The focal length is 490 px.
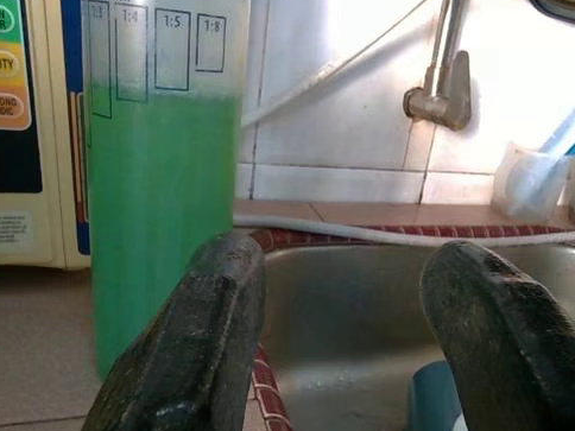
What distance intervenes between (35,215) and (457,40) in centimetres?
40.4

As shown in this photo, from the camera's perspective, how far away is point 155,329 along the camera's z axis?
0.069 meters

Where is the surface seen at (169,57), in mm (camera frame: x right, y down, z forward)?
(-40, -53, 164)

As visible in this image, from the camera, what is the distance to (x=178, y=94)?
0.553 feet

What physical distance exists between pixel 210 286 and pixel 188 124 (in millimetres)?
109

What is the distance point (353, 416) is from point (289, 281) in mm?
136

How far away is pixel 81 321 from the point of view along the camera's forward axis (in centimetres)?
25.8

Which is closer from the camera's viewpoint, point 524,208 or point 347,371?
point 347,371

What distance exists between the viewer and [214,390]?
0.061m

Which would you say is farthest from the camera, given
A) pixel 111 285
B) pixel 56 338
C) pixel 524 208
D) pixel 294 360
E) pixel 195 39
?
pixel 524 208

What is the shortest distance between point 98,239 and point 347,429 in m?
0.300

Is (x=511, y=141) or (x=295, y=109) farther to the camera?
(x=511, y=141)

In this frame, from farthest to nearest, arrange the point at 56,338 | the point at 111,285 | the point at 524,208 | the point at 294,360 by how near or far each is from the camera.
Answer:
the point at 524,208, the point at 294,360, the point at 56,338, the point at 111,285

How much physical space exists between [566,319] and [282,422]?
6.65 inches

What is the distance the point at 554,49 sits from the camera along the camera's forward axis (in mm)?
499

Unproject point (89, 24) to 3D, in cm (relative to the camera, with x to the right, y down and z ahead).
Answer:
(-6.7, -6.5, 16.6)

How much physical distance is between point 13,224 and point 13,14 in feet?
0.328

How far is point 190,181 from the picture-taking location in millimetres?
182

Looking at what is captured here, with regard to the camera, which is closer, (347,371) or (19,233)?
(19,233)

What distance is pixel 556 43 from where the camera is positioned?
497 millimetres

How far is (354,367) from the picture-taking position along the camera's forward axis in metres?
0.451

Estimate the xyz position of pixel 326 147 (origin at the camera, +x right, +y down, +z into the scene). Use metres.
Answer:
(0.038, -0.066, 0.469)

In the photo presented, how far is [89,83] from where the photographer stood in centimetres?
17.4
